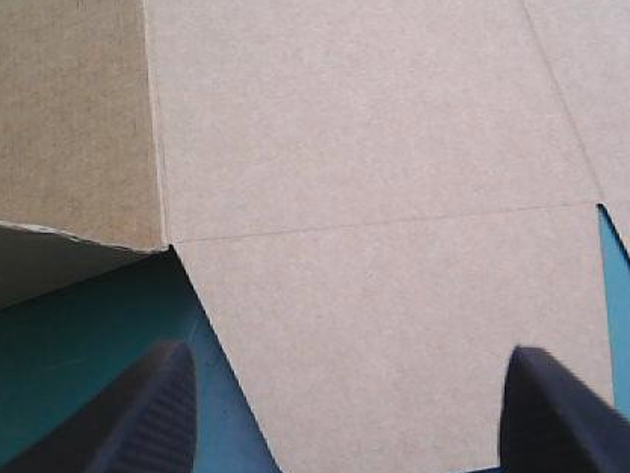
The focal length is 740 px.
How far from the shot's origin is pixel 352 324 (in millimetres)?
295

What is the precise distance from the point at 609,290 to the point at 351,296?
0.10 meters

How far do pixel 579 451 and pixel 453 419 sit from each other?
19.5 centimetres

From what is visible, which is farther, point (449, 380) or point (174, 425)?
point (449, 380)

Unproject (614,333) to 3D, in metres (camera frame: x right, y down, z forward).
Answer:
(0.118, 0.038, 0.295)

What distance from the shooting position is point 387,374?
0.29 metres

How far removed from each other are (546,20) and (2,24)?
26.8cm

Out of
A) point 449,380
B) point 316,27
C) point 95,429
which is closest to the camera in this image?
point 95,429

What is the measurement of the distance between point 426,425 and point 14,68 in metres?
0.25

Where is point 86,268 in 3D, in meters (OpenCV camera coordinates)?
(-0.085, 0.012, 0.284)

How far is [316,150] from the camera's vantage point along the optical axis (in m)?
0.34

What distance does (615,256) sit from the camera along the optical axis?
0.31 metres

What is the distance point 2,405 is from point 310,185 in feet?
0.49

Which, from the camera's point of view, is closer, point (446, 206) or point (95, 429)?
point (95, 429)

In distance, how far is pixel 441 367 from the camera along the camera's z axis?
0.29 metres

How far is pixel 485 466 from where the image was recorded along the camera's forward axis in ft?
0.89

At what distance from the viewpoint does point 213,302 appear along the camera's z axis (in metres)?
0.30

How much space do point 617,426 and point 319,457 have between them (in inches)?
7.38

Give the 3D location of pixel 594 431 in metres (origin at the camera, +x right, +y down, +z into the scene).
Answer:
(0.034, 0.024, 0.092)

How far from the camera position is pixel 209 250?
0.31m

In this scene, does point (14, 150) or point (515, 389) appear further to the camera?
point (14, 150)

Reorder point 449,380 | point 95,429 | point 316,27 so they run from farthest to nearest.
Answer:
1. point 316,27
2. point 449,380
3. point 95,429

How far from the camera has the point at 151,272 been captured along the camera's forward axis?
31.7cm
